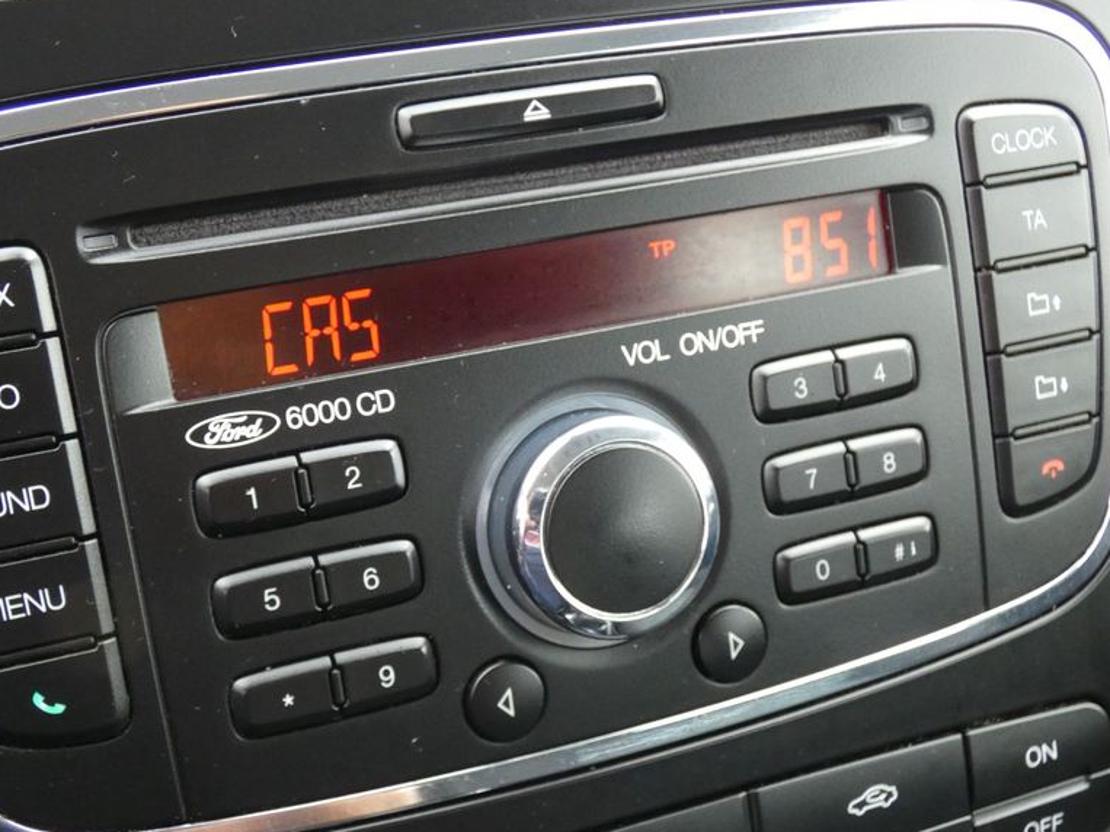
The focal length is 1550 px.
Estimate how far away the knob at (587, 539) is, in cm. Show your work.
Edges: (484, 523), (721, 523)
Physical span ≈ 3.7 cm
Span in the image = 721 - 484 = 237 px
Distance from the camera = focal length * physical span / span in the image = 1550 * 3.7 / 237 = 24.2 cm
